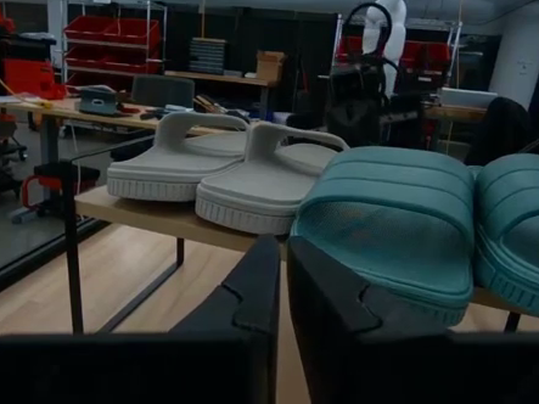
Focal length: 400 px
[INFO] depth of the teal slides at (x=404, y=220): 0.220 meters
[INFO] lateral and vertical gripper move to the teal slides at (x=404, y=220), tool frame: 0.077 meters to the right; 0.037 meters down
